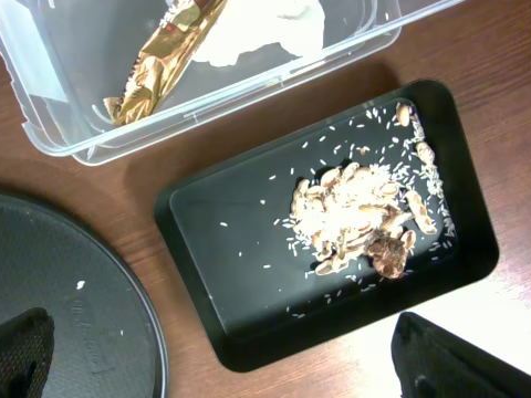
Only counting the approach direction, the black rectangular tray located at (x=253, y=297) is forward of the fingertip plane by 211 millimeters.
Measured left/right from the fingertips, the gold wrapper sits 37 millimeters left.
The lateral offset of the black rectangular tray from the gripper fingertips is 32 millimeters right.
In the wrist camera frame, the gripper points at the gold wrapper by going up.
